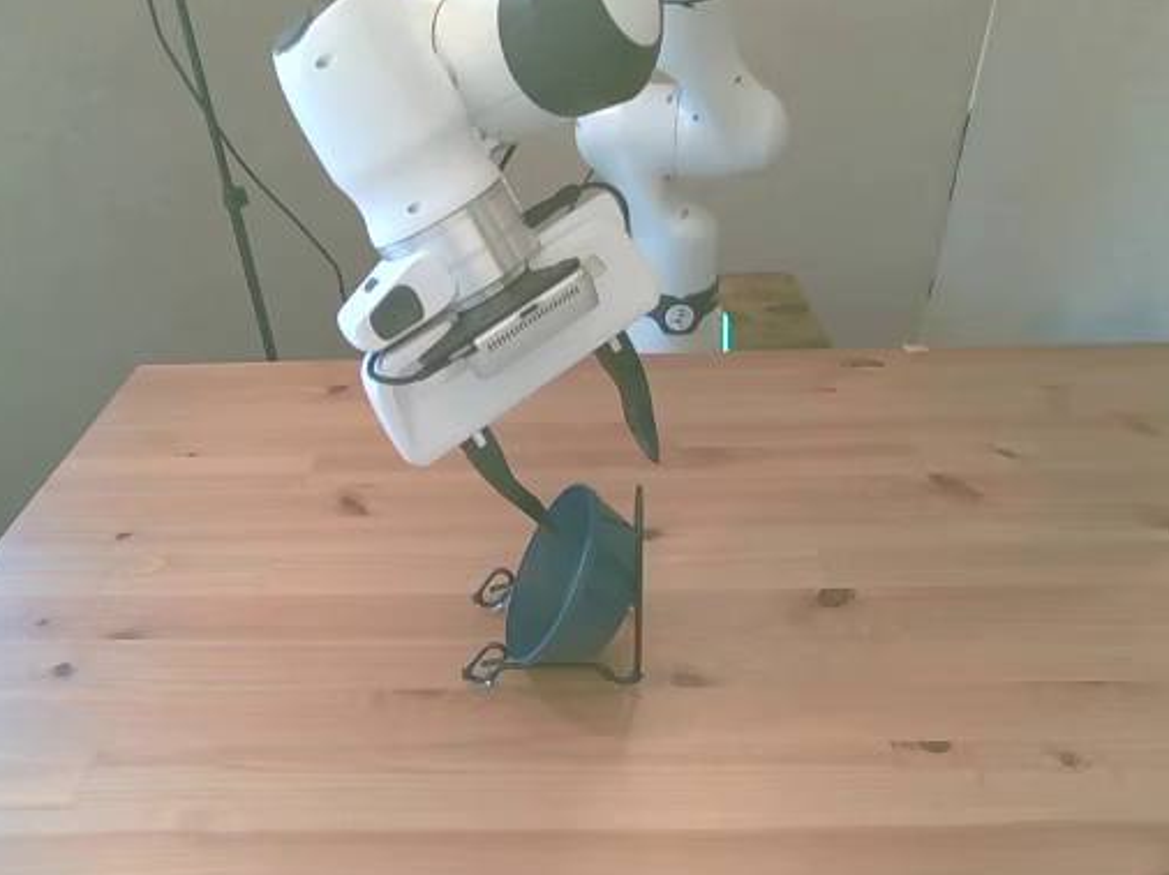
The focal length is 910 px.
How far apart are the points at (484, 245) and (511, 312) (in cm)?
5.7
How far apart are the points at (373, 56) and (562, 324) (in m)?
0.19
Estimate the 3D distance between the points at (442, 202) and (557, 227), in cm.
9.2
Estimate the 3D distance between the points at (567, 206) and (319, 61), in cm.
17.4
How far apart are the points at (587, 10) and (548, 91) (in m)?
0.05
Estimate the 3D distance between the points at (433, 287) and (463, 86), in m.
0.12
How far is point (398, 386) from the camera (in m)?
0.54
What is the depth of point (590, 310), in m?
0.57
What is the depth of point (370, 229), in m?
0.52
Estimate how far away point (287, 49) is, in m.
0.47
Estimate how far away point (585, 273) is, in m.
0.57
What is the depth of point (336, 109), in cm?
47.7
